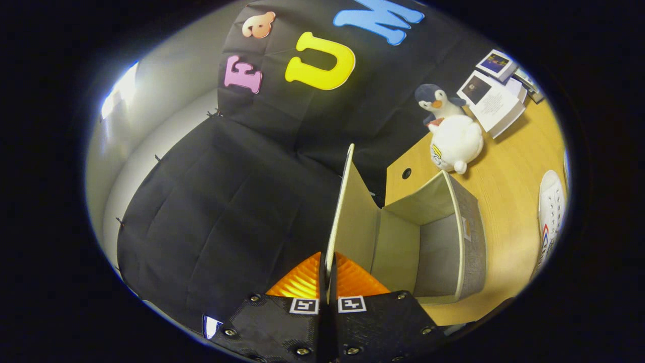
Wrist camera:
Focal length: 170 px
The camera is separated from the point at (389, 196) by 0.743 m.
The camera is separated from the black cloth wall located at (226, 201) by 0.800 m.
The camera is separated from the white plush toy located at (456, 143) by 0.314 m.
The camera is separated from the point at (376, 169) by 0.987 m.
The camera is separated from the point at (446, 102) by 0.339 m.
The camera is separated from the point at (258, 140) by 1.047 m.
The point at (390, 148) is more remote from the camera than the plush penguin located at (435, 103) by 0.468 m.
